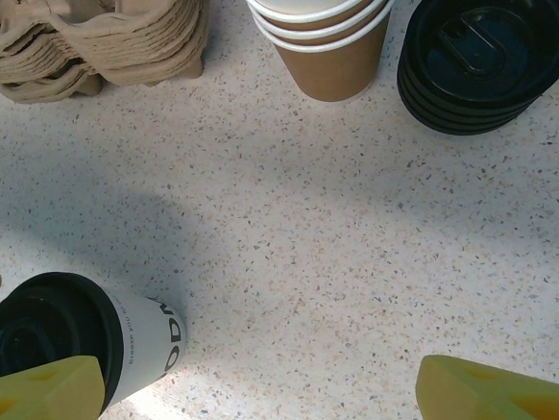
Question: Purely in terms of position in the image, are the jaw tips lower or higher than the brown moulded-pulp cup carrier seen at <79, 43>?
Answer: Lower.

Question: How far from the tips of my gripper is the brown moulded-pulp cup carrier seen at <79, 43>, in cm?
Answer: About 27.2 centimetres.

